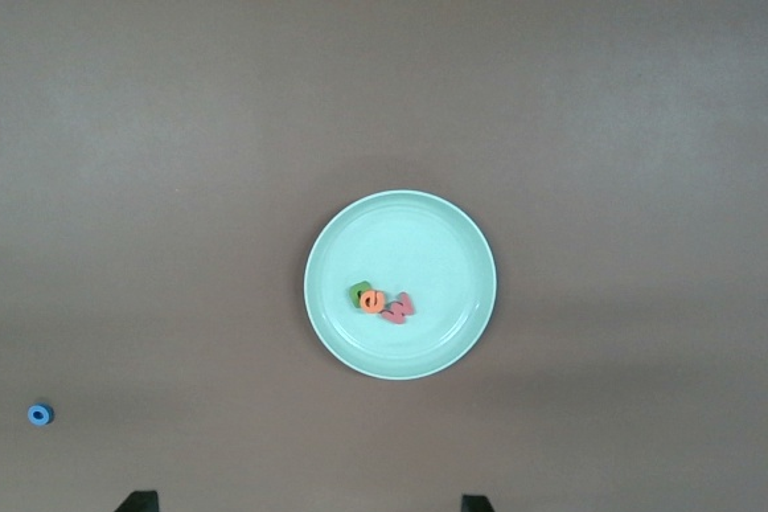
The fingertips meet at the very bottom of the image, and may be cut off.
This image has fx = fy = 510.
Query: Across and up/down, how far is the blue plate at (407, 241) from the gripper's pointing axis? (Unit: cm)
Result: 7.7 right and 9.7 up
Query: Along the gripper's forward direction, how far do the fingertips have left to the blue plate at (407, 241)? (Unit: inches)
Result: 15.1
